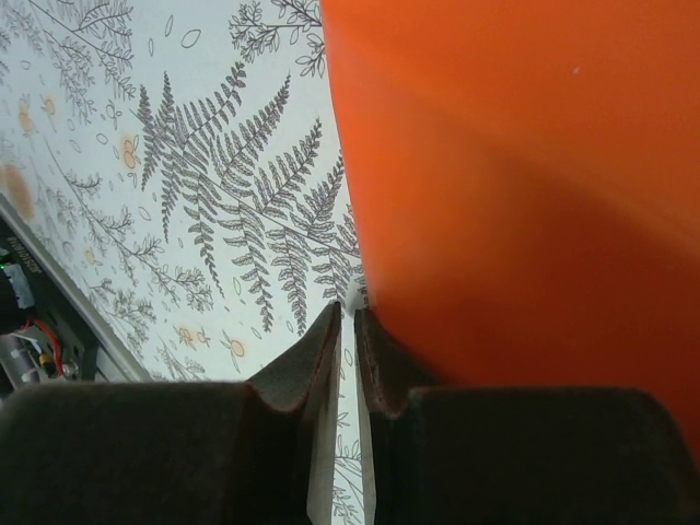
> Check if the spot at pixel (159, 362) is closer to camera than the spot at pixel (97, 59).
No.
> Depth of the spot at pixel (202, 199) from the viewer? (Unit: inches)
7 in.
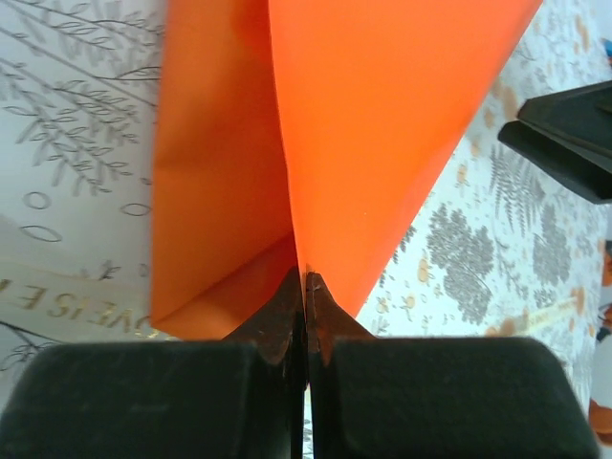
> Check if the spot at pixel (100, 229) is closer to camera than the spot at pixel (575, 188).
Yes.
> Depth of the spot at pixel (115, 19) from the viewer? (Unit: inches)
6 in.
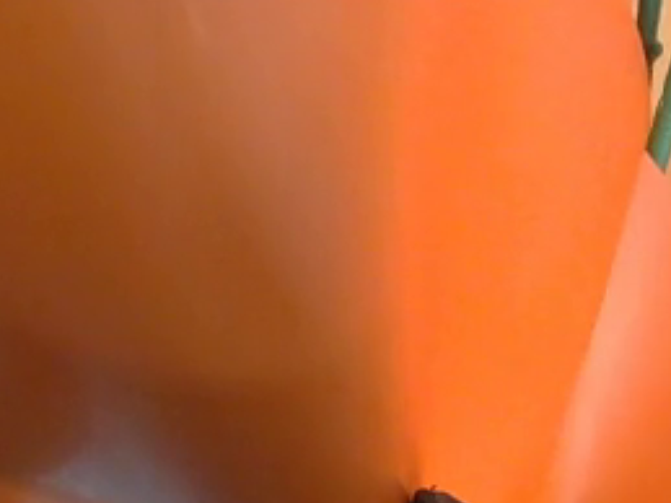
> Check if the spot at pixel (37, 429) is closer to camera than the spot at pixel (651, 60).
Yes.
> Depth of the spot at pixel (159, 47) from the viewer? (Unit: inches)
5 in.
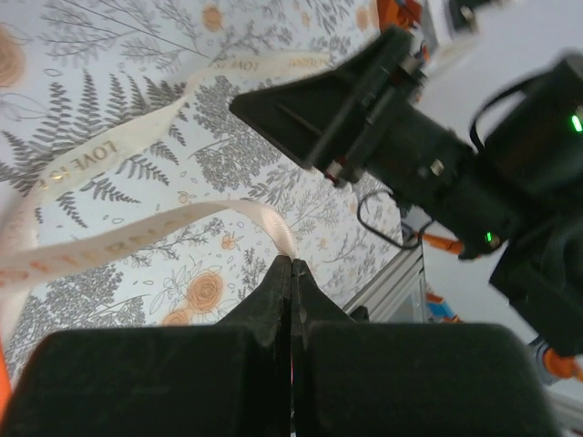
> Check if the spot at pixel (516, 59) is closer to camera than the spot at pixel (567, 111).
No.
> Depth of the spot at pixel (56, 114) from the viewer? (Unit: inches)
9 in.
